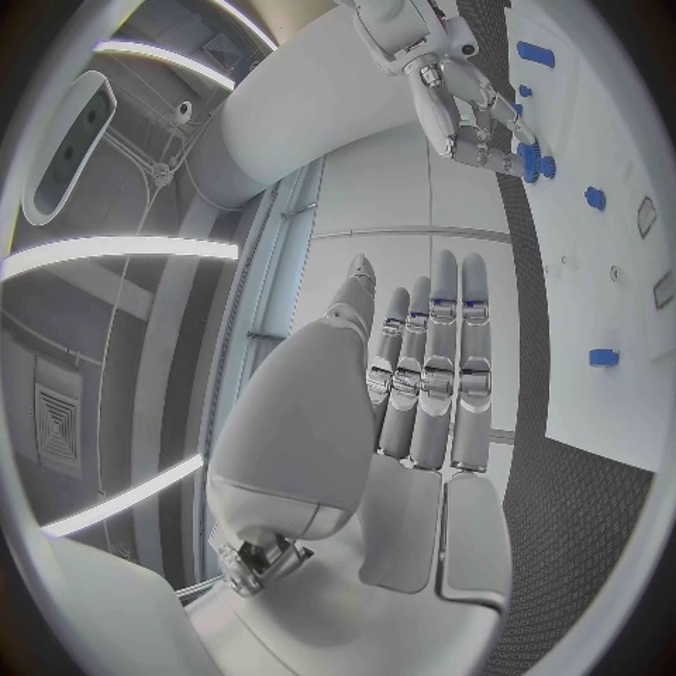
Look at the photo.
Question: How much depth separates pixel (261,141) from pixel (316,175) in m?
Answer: 0.78m.

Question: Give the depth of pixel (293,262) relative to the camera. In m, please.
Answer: 1.87m.

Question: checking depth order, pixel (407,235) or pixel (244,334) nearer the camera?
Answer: Pixel (407,235).

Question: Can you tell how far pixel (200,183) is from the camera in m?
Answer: 1.46m.

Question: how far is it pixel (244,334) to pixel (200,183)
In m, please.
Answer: 1.44m.

